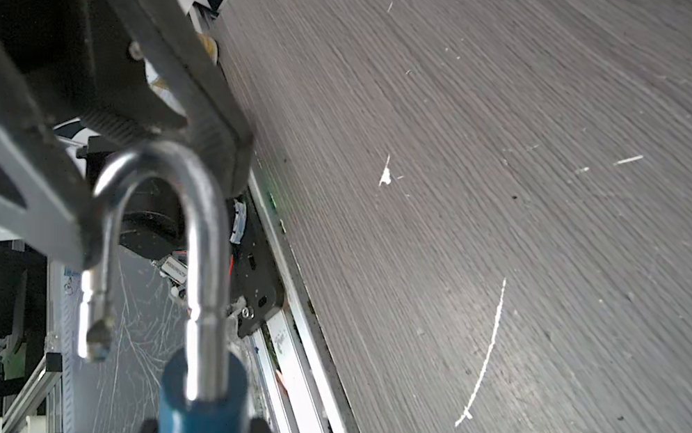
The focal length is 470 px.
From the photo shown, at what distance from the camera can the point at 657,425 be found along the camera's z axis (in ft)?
0.796

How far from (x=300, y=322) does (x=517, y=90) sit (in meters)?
0.206

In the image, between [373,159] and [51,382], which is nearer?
[373,159]

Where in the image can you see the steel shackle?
(208, 215)

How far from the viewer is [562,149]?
0.280 metres

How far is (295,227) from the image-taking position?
1.298ft

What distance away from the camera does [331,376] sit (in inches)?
13.75

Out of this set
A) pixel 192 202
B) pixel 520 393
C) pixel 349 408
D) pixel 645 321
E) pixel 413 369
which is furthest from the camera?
pixel 349 408

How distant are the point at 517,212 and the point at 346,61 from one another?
174 mm

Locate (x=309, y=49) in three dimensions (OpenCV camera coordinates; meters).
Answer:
(-0.033, -0.140, 0.417)

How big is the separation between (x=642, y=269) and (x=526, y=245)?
0.151 feet

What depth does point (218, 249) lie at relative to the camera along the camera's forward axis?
6.6 centimetres

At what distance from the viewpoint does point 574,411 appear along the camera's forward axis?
26.1cm

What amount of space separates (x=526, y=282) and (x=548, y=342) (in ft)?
0.090

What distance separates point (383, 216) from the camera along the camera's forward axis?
341mm

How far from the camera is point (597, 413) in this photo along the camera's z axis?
25.6cm

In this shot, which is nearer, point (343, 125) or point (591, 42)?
point (591, 42)

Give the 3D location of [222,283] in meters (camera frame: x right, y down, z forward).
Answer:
(-0.018, 0.009, 0.066)
